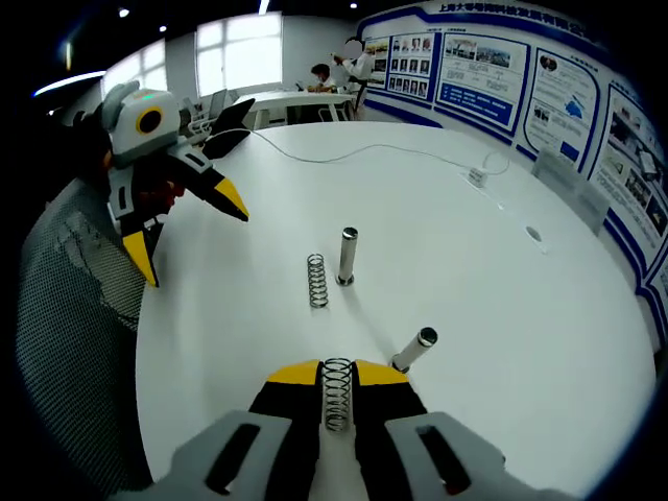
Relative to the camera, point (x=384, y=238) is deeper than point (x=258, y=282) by 5.1 cm.
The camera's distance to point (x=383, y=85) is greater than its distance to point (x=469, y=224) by 255.0 cm.
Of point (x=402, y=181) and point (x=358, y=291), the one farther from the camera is point (x=402, y=181).
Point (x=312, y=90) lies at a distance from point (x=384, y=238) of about 267.6 cm.
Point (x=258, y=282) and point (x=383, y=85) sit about 404.4 cm from each other.
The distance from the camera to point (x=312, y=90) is 204.4 cm.
